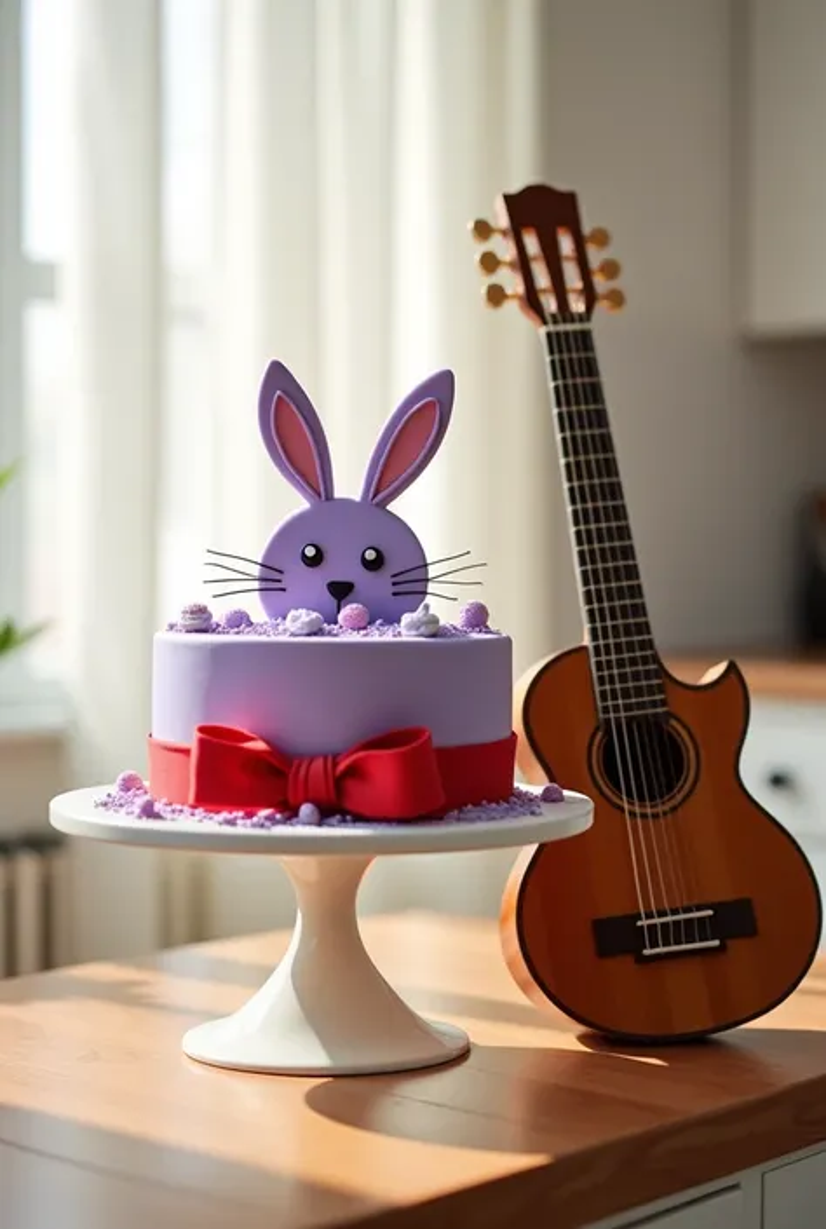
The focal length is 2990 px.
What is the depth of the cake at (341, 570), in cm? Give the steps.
Edge pixels: (279, 362), (279, 821)
Real size ≈ 23.9 cm
Size in the image = 821 - 362 = 459 px
Depth = focal length × real size / size in the image = 2990 × 23.9 / 459 = 155.7 cm
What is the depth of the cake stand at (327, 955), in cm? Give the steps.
Edge pixels: (51, 822), (591, 826)
Real size ≈ 28.4 cm
Size in the image = √((591 - 51)² + (826 - 822)²) = 540 px
Depth = focal length × real size / size in the image = 2990 × 28.4 / 540 = 157.3 cm
